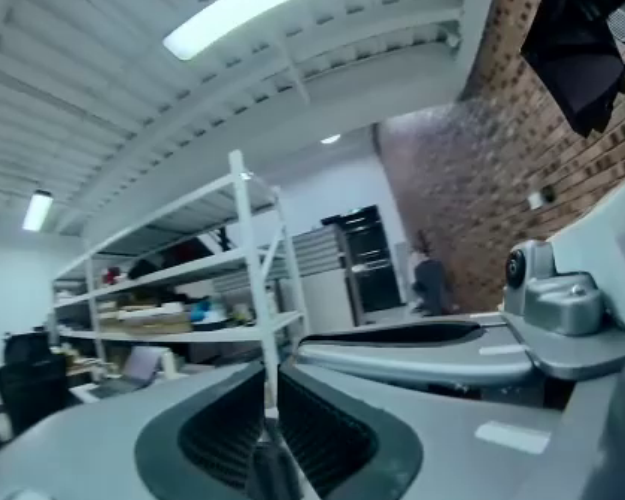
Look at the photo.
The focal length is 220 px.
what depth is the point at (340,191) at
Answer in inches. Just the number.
244.9
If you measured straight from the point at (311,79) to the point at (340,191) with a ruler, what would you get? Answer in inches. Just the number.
178.9
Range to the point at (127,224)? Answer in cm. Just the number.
256.5
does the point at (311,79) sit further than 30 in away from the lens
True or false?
true
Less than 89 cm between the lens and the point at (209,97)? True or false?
false
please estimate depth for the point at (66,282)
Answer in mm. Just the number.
2293
